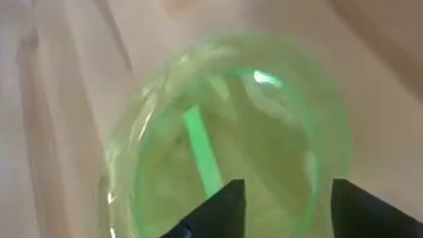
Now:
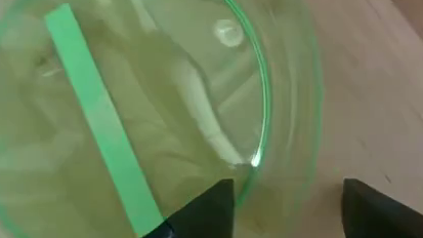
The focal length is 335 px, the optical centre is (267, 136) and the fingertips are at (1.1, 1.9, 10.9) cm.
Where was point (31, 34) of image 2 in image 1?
[174, 123]
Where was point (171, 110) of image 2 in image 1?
[255, 166]
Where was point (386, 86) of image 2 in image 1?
[402, 145]
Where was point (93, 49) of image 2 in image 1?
[209, 131]
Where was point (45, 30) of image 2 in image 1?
[183, 120]
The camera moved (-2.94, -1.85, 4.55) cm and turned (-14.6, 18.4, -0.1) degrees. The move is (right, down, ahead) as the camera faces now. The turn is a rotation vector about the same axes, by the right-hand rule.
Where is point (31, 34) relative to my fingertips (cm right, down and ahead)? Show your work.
In image 1: (174, 123)
Lens distortion: small, but the parallax is too slight for a reliable depth
Estimated depth ≈ 12.6 cm
Right of the camera = (x - centre x) × depth / focal length = (31 - 267) × 12.6 / 335 = -8.9 cm
Down from the camera = (y - centre y) × depth / focal length = (34 - 136) × 12.6 / 335 = -3.8 cm
From the fingertips = (right, down, depth) - fingertips = (-8.9, -3.8, 12.6) - (1.1, 1.9, 10.9) = (-10.0, -5.7, 1.7) cm
Is that point where the fingertips would close? no
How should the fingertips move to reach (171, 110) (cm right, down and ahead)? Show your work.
In image 1: (255, 166)
Lens distortion: small
Corrected for the turn = (255, 166) rotated by (14.6, -18.4, 0.1) degrees = (141, 78)
Shift in y = 78 - 110 = -32 px
Pixels from centre = 78 - 136 = -58 px
Depth = (focal length × move down - pixels from centre × move ahead) / shift = (335 × (-1.85) - (-58) × 4.55) / (-32) = (-619.75 - (-263.9)) / (-32) = -355.85 / (-32) = 11.1 cm
Right of the camera = (x - centre x) × depth / focal length = (171 - 267) × 11.1 / 335 = -3.2 cm
Down from the camera = (y - centre y) × depth / focal length = (110 - 136) × 11.1 / 335 = -0.9 cm
From the fingertips = (right, down, depth) - fingertips = (-3.2, -0.9, 11.1) - (1.1, 1.9, 10.9) = (-4.3, -2.8, 0.2) cm
Is that point where the fingertips would close? no
